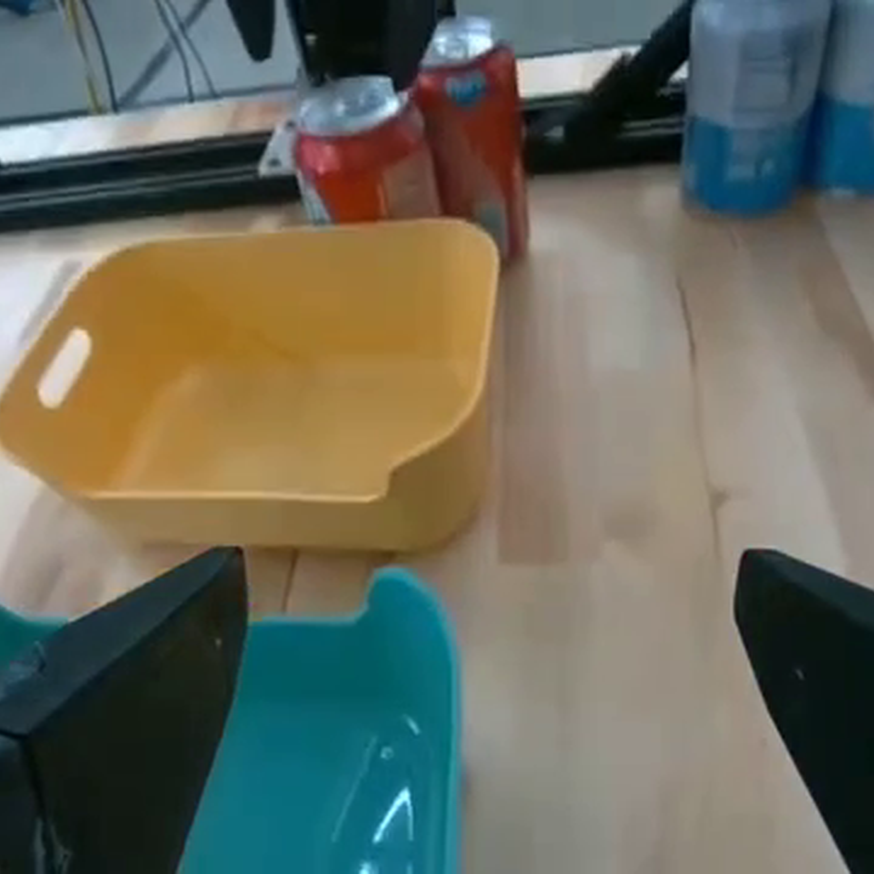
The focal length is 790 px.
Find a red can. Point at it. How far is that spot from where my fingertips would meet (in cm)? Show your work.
Where the fingertips would meet: pixel (497, 583), depth ≈ 11.0 cm
Red can: pixel (360, 146), depth ≈ 35.3 cm
Ahead = object depth − fingertip depth = 35.3 − 11.0 = 24.3 cm
Right of the fingertips ≈ -3.9 cm
Down from the fingertips ≈ -15.4 cm
Distance = √(ahead² + right² + down²) = √(24.3² + (-3.9)² + (-15.4)²) = 29.0 cm
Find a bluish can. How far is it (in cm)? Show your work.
Location: (761, 37)
Edges: (689, 100), (810, 109)
Apparent size = √((810 − 689)² + (109 − 100)²) = 121 px
Actual size ≈ 6.3 cm
Distance from the camera = focal length × actual size ÷ apparent size = 790 × 6.3 ÷ 121 = 41.1 cm
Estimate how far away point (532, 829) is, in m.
0.256
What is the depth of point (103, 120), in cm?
69.3
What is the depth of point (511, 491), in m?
0.350
